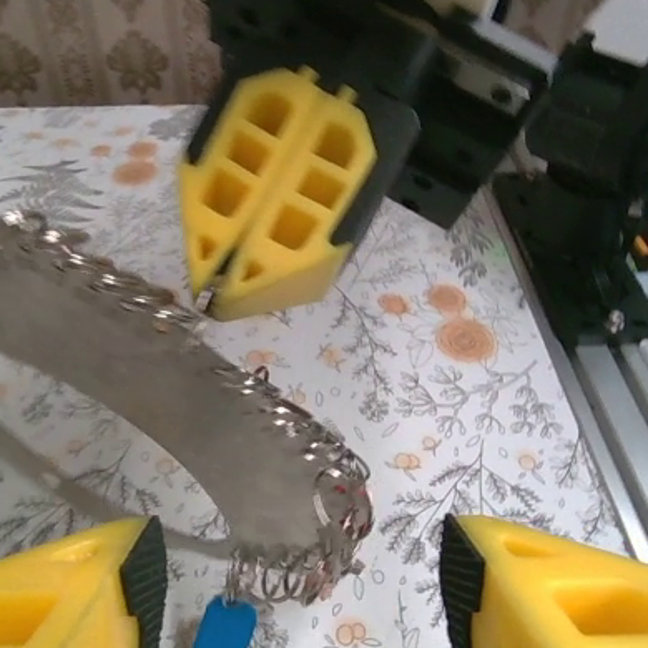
The forward offset of the blue key at (228,625) from the gripper's fingertips along the approach axis is five inches.
Horizontally, the blue key at (228,625) is offset from the gripper to the left.
